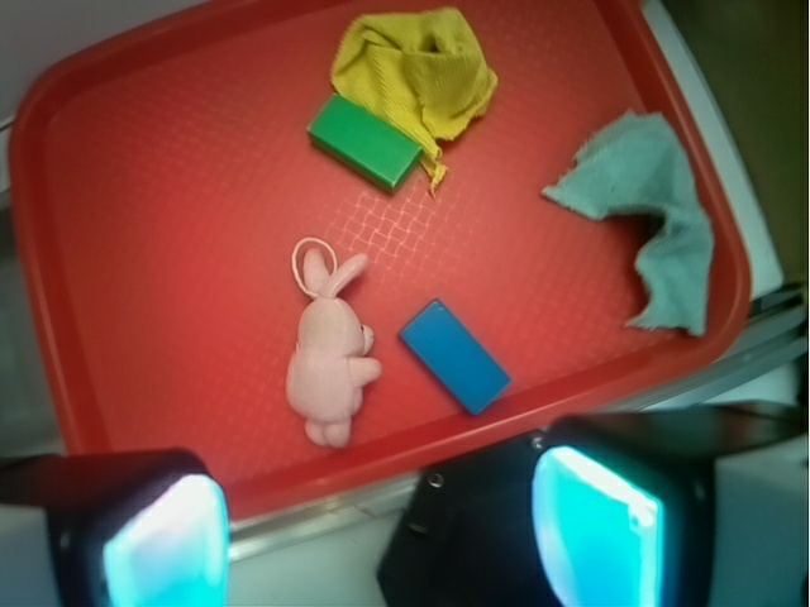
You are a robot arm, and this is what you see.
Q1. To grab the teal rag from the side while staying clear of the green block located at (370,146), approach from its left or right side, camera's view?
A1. Right.

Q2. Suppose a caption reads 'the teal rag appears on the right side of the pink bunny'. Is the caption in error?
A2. No.

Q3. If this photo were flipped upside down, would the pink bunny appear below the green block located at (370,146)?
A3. No.

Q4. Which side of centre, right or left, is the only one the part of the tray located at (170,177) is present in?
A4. Left.

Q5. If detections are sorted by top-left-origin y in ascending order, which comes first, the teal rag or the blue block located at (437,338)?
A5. The teal rag.

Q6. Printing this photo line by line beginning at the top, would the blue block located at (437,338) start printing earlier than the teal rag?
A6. No.

